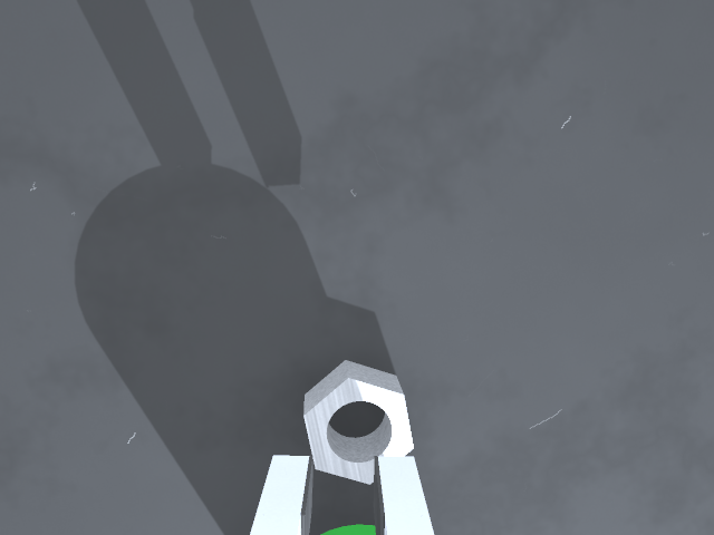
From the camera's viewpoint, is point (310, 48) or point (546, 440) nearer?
point (310, 48)

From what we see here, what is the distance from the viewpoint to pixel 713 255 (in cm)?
23.3

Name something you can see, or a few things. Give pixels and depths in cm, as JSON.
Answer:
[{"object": "nut", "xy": [364, 448], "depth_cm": 22.5}]

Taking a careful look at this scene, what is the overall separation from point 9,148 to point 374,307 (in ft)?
0.486

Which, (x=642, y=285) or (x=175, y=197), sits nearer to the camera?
(x=175, y=197)

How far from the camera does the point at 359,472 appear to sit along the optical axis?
0.215 metres

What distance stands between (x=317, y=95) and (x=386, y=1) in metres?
0.042

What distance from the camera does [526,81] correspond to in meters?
0.215

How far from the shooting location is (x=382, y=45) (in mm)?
209

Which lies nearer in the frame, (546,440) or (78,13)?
(78,13)

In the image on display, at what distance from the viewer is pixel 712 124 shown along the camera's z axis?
0.223 metres

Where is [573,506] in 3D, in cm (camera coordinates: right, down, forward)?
(9.6, 10.6, 24.8)

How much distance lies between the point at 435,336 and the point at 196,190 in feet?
0.363

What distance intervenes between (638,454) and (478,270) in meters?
0.112

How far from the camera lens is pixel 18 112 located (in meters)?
0.203

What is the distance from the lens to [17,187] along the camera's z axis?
0.208 m

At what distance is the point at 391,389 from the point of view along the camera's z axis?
21.2 cm

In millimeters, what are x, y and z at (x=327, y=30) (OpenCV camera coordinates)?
(-11, -87, 206)
